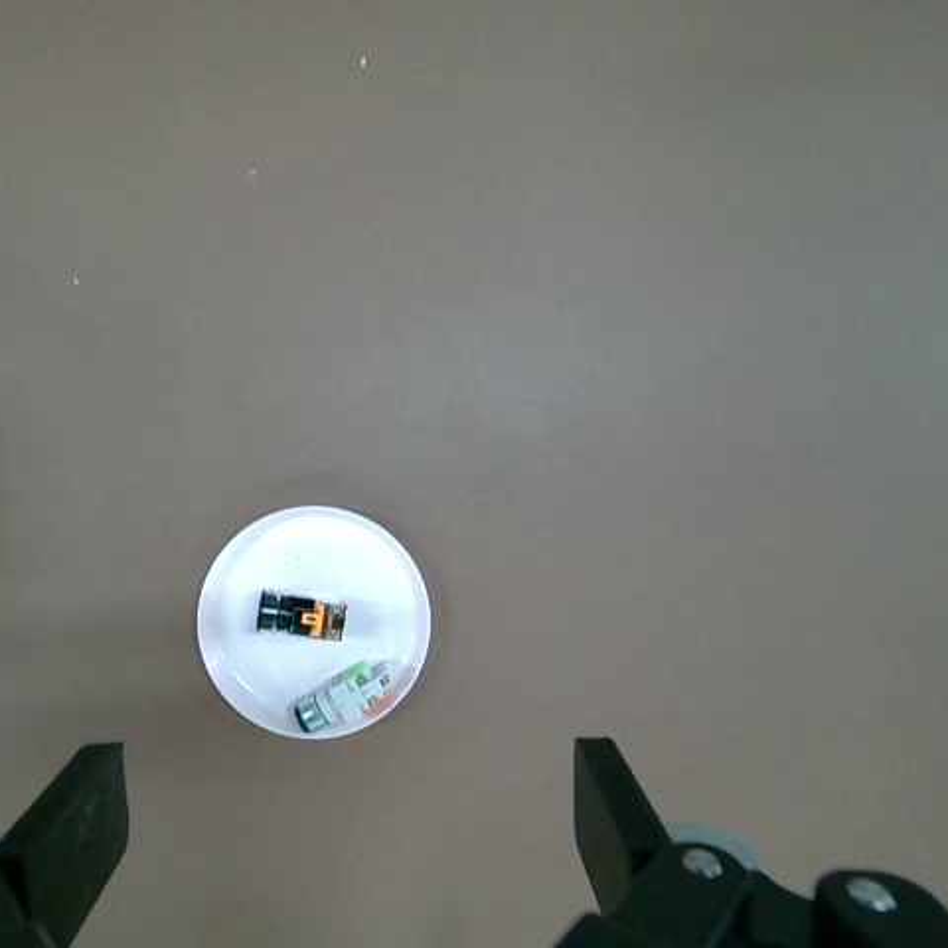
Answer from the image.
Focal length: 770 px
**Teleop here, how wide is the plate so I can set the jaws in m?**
0.186

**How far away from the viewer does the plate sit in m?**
0.614

